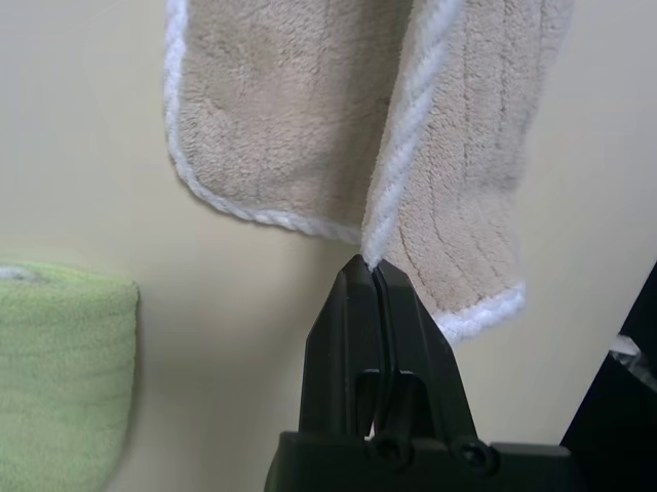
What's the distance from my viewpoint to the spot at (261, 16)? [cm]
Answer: 15.4
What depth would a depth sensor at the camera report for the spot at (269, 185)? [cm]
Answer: 17.9
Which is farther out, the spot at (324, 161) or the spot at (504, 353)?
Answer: spot at (504, 353)
